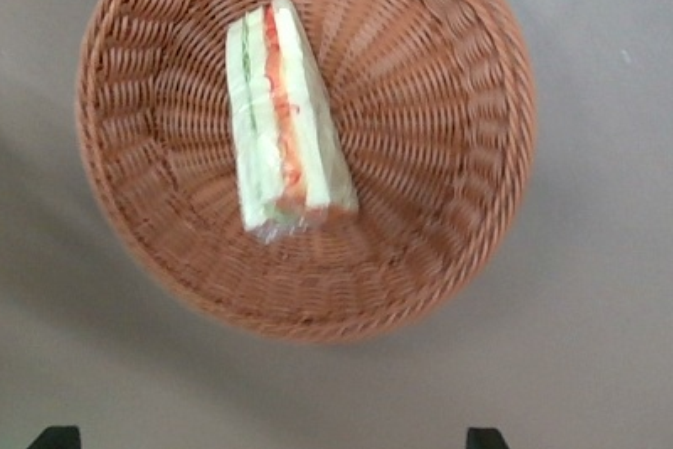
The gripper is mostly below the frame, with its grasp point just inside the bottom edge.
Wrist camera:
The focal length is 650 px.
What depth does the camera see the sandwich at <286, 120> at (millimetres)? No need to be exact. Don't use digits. Three hundred sixty-six millimetres.
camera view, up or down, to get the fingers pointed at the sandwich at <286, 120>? Up.
